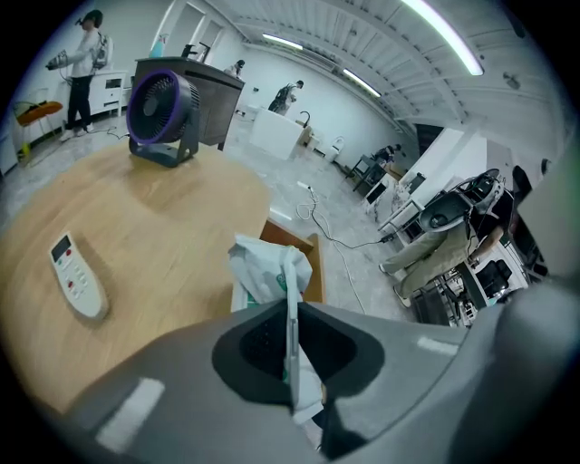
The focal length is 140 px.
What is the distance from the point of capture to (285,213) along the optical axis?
3.661ft

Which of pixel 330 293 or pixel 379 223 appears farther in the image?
pixel 379 223

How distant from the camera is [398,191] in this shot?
1.899 meters

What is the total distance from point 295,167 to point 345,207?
3.287ft

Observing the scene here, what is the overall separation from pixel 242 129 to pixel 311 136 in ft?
8.172

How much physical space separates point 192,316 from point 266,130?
7.596ft

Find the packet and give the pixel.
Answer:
[264, 267]

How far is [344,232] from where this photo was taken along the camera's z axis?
1.414 meters

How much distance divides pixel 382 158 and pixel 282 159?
9.570ft

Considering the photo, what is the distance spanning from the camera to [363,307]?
85.5 cm

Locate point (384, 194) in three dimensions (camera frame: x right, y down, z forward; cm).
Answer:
(157.5, -66.8, 200.1)

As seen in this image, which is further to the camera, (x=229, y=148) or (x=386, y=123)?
(x=386, y=123)

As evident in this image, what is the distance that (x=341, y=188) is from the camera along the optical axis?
98.94 inches

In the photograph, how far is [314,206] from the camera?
4.772ft

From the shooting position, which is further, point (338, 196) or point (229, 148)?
point (338, 196)

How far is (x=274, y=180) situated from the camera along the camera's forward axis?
1384 millimetres

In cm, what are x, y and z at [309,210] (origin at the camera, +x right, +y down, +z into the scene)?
(17.8, -22.9, 133.0)

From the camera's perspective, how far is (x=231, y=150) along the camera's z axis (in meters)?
1.403
